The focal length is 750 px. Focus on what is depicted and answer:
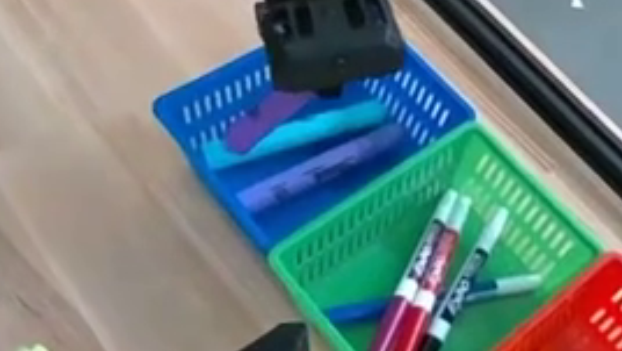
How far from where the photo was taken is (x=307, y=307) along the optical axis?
0.374 meters

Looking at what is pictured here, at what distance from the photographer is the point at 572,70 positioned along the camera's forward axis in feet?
5.547

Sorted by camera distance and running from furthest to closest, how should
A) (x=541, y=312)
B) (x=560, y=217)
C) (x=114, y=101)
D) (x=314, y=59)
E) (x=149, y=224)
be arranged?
1. (x=114, y=101)
2. (x=149, y=224)
3. (x=560, y=217)
4. (x=541, y=312)
5. (x=314, y=59)

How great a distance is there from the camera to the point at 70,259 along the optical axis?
442mm

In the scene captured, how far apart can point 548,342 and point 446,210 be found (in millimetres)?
100

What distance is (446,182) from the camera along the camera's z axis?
0.467 meters

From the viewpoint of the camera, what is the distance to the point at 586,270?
1.280 ft

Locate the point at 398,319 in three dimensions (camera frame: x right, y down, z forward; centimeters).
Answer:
(4.8, 7.8, 40.2)

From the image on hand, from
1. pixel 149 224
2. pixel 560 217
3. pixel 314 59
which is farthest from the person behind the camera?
pixel 149 224

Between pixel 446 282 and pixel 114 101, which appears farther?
pixel 114 101

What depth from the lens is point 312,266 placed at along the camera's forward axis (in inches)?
16.67

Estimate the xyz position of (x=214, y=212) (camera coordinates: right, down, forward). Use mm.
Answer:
(-55, 23, 464)

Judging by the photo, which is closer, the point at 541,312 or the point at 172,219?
the point at 541,312

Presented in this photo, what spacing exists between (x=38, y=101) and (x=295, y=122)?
161mm

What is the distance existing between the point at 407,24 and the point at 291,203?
7.01 inches

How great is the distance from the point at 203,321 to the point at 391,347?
0.106 metres

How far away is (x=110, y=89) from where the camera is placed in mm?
509

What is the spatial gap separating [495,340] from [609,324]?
6.7cm

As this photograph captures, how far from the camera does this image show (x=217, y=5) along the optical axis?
556 millimetres

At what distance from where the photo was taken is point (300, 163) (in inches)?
18.96

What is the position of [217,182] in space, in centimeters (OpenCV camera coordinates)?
(-4.8, 0.4, 41.0)

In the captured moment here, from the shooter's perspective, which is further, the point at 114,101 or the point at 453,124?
the point at 114,101

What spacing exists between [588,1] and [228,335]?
1665 mm
